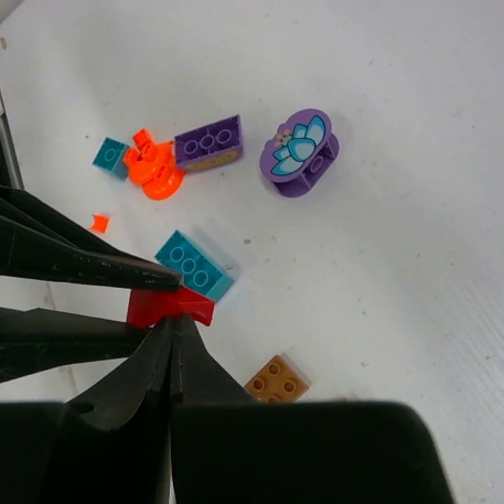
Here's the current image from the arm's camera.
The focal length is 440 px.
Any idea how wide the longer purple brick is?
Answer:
approx. 3.8cm
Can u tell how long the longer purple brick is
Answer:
approx. 6.1cm
